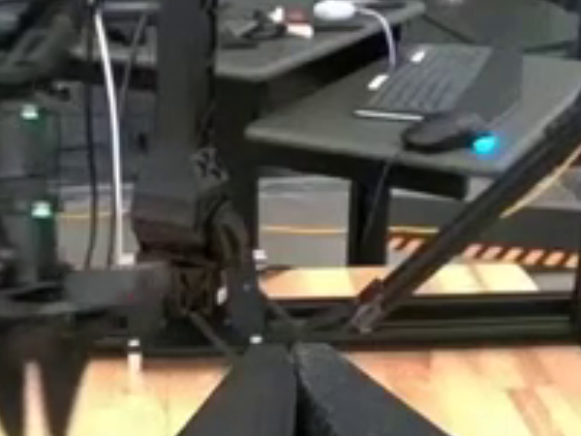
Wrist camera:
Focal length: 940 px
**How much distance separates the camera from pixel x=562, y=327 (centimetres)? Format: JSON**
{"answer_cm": 87.0}

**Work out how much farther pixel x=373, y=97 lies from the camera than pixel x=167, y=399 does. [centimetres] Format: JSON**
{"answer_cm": 52.6}

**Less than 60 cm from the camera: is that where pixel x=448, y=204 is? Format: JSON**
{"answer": false}

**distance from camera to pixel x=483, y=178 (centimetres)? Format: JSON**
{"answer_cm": 111.8}

